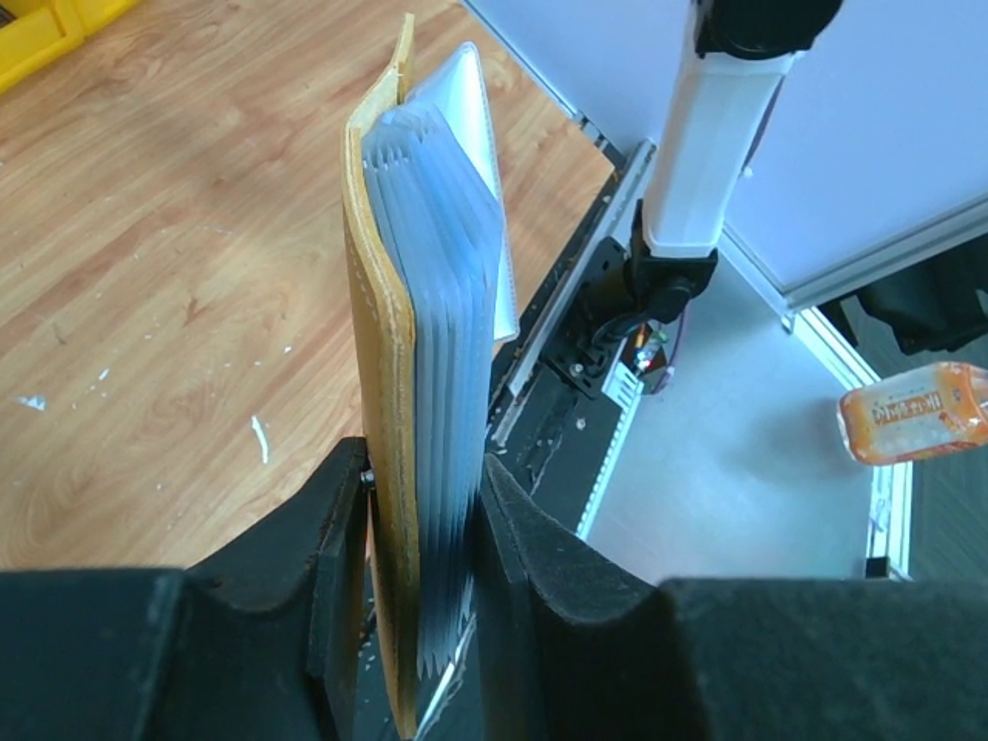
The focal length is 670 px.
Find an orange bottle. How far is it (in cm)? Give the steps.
Position in the image: (930, 412)
Edges: (935, 363), (954, 449)
Apparent size = √((954 − 935)² + (449 − 363)²) = 88 px
Real size ≈ 10.1 cm
Distance = focal length × real size ÷ apparent size = 670 × 10.1 ÷ 88 = 76.9 cm
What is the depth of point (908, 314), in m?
2.097
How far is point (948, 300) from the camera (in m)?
2.152
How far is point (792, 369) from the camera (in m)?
0.856
